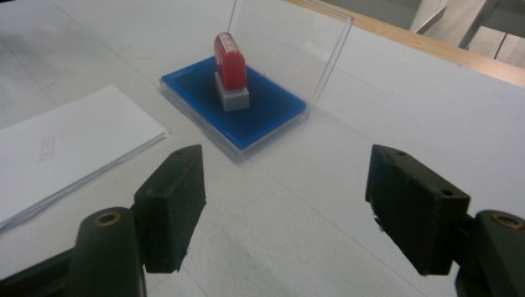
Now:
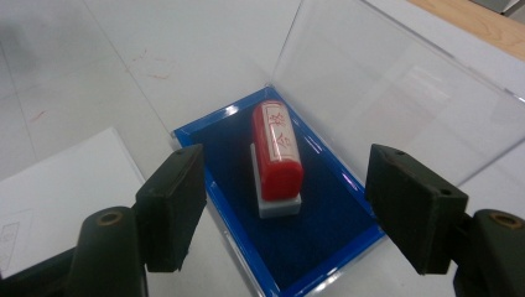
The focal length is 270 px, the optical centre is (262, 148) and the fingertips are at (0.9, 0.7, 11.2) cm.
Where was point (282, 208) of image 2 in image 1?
[237, 98]
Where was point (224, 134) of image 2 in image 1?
[197, 77]
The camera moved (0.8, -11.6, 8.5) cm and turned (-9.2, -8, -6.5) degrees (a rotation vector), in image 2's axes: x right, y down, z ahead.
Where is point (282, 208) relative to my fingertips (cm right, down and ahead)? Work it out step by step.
In image 1: (237, 98)
Lens distortion: small
Without the rotation = (237, 98) rotated by (9.2, 8, 6.5) degrees = (283, 51)
Shift in y = 51 - 208 = -157 px
Pixels from centre = 51 - 148 = -97 px
Depth = (focal length * move down - pixels from centre * move ahead) / shift = (270 * (-11.6) - (-97) * 8.5) / (-157) = (-3132 - (-824.5)) / (-157) = -2307.5 / (-157) = 14.7 cm
Right of the camera = (x - centre x) * depth / focal length = (282 - 262) * 14.7 / 270 = 1.1 cm
Down from the camera = (y - centre y) * depth / focal length = (208 - 148) * 14.7 / 270 = 3.3 cm
From the fingertips = (right, down, depth) - fingertips = (1.1, 3.3, 14.7) - (0.9, 0.7, 11.2) = (0.2, 2.6, 3.5) cm
Between the fingers? no
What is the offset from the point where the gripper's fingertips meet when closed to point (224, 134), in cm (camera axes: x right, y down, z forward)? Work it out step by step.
In image 1: (197, 77)
Lens distortion: small
Without the rotation = (197, 77) rotated by (9.2, 8, 6.5) degrees = (244, 25)
Shift in y = 25 - 134 = -109 px
Pixels from centre = 25 - 148 = -123 px
Depth = (focal length * move down - pixels from centre * move ahead) / shift = (270 * (-11.6) - (-123) * 8.5) / (-109) = (-3132 - (-1045.5)) / (-109) = -2086.5 / (-109) = 19.1 cm
Right of the camera = (x - centre x) * depth / focal length = (224 - 262) * 19.1 / 270 = -2.7 cm
Down from the camera = (y - centre y) * depth / focal length = (134 - 148) * 19.1 / 270 = -1.0 cm
From the fingertips = (right, down, depth) - fingertips = (-2.7, -1.0, 19.1) - (0.9, 0.7, 11.2) = (-3.6, -1.7, 7.9) cm
Between the fingers? no
